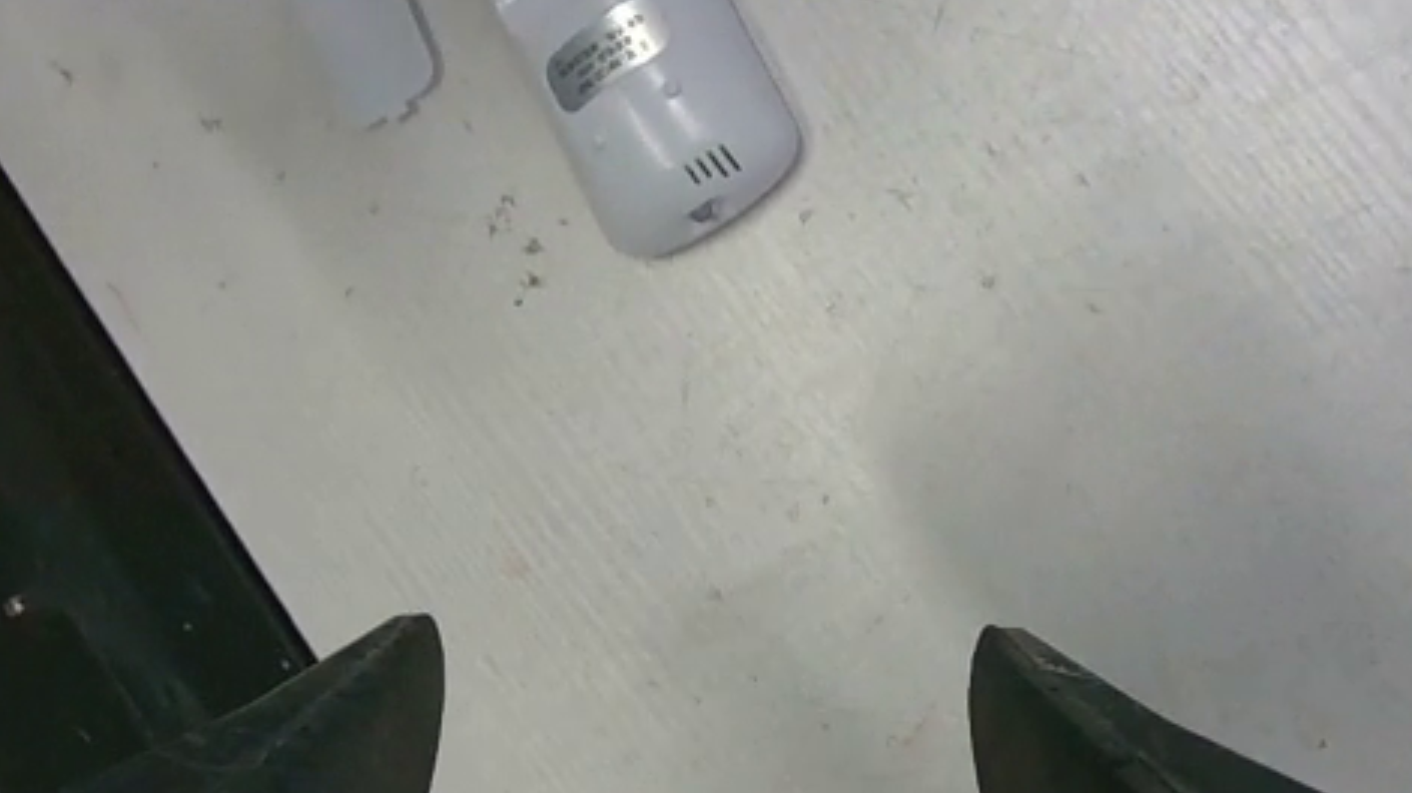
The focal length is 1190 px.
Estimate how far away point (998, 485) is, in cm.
23.4
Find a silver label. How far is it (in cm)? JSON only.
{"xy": [626, 40], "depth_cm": 23.0}
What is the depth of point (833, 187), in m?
0.237
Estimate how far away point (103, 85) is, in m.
0.305
